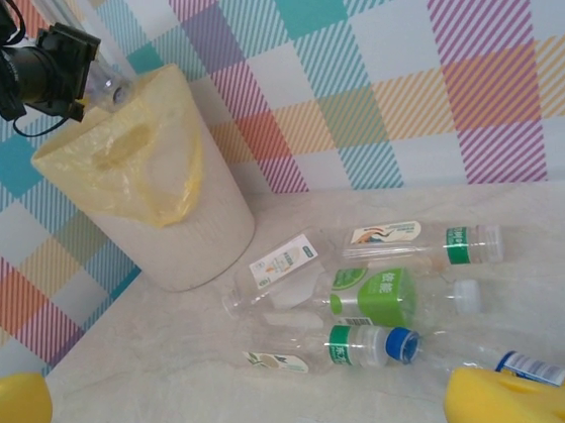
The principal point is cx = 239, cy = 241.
pos of the white-capped bottle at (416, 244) relative to cam, x right, y down, z forward, in millimeters
Answer: (190, 3, 425)
